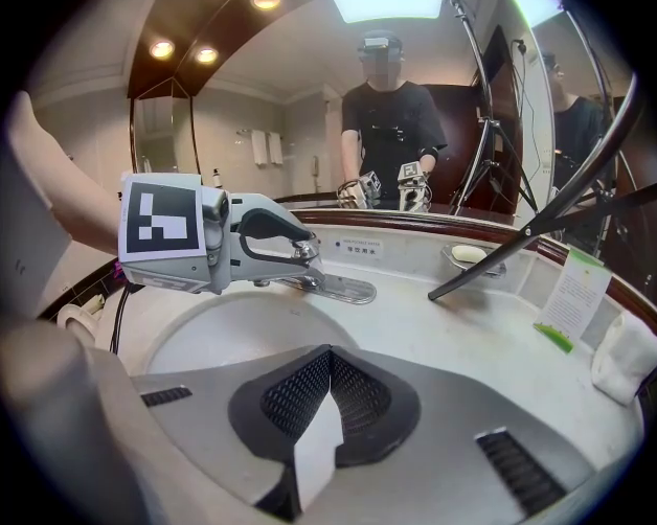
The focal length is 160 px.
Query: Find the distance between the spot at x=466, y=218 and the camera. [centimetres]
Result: 22.0
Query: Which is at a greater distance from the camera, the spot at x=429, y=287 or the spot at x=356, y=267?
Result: spot at x=356, y=267
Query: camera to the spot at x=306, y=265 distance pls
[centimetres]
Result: 20.6
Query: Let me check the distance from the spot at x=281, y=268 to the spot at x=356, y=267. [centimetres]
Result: 22.3
